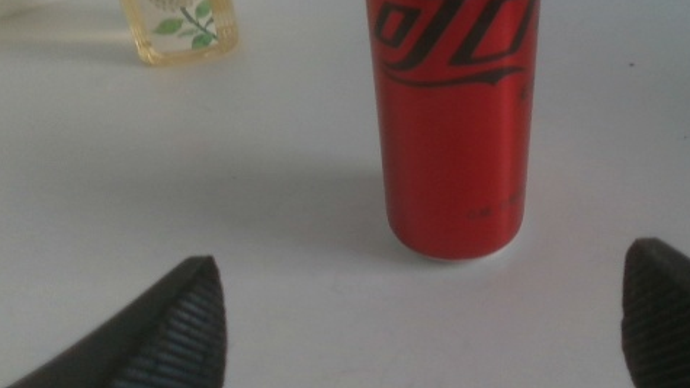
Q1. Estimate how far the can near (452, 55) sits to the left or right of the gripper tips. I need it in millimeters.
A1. right 10 mm

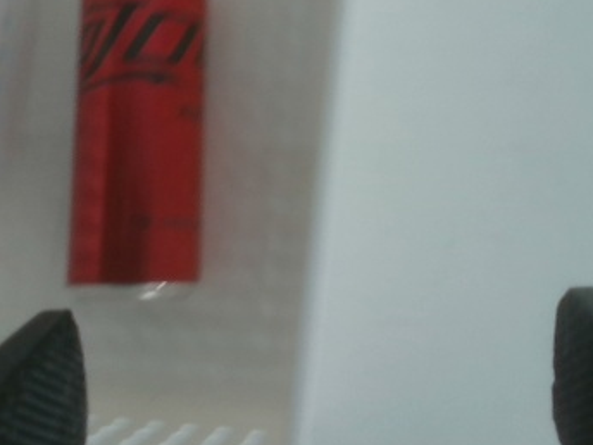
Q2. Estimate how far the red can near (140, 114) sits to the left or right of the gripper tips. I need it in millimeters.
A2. left 67 mm

